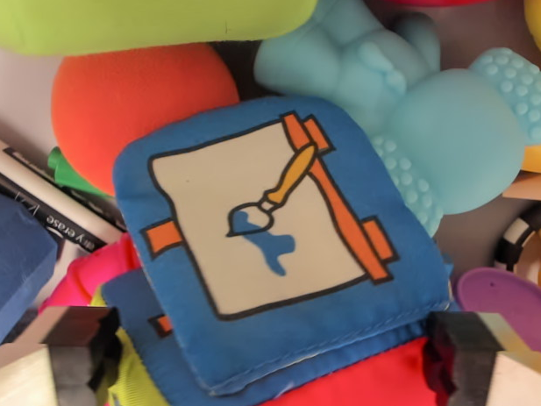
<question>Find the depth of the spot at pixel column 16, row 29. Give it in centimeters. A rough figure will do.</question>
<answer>Approximately 9 centimeters</answer>
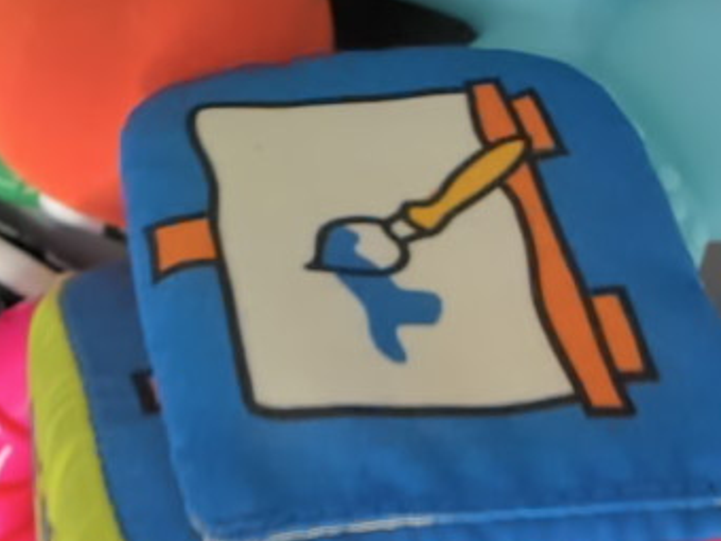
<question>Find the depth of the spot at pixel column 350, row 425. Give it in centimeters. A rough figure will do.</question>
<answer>Approximately 11 centimeters</answer>
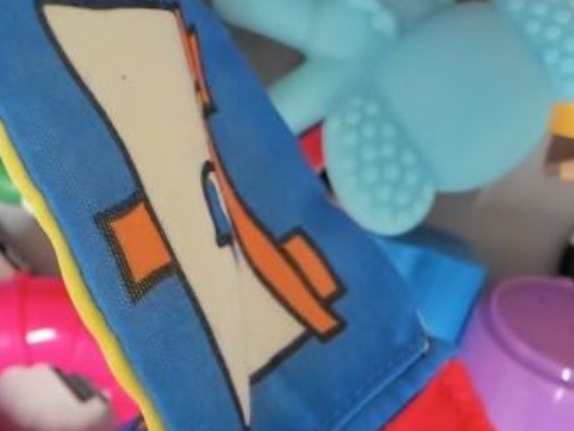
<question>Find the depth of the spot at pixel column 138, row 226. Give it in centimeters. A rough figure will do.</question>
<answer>Approximately 11 centimeters</answer>
